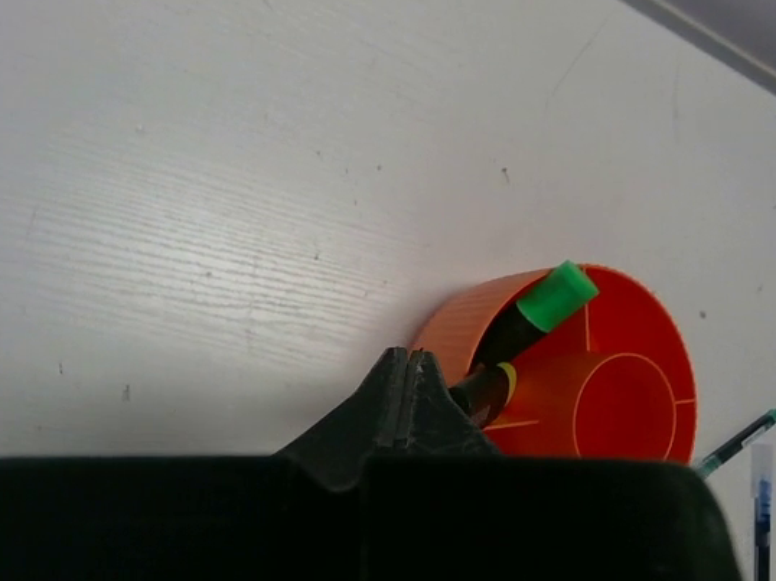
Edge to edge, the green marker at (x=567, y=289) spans 2.1 cm.
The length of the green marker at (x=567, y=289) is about 6.9 cm.
